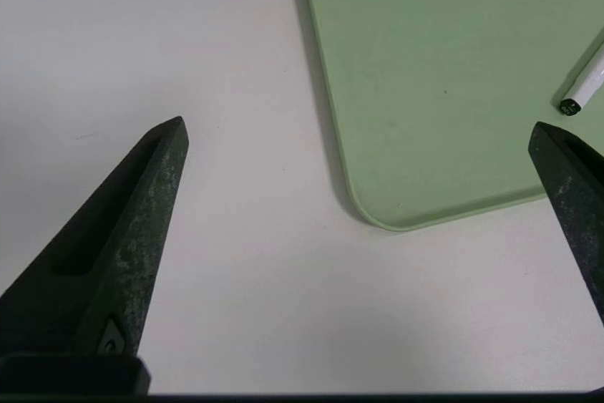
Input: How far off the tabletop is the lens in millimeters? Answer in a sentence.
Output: The camera is at 288mm.
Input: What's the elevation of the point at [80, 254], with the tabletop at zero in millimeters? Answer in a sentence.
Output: Its height is 202mm.
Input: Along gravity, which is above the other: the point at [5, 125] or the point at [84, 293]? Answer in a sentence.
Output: The point at [84, 293] is higher.
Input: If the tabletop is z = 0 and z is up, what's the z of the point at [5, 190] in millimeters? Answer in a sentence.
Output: Its height is 0mm.
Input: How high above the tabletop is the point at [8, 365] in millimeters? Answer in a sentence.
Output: It's 219mm up.
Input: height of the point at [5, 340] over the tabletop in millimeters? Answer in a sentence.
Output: It's 214mm up.
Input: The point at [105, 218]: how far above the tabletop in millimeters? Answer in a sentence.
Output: Its height is 195mm.
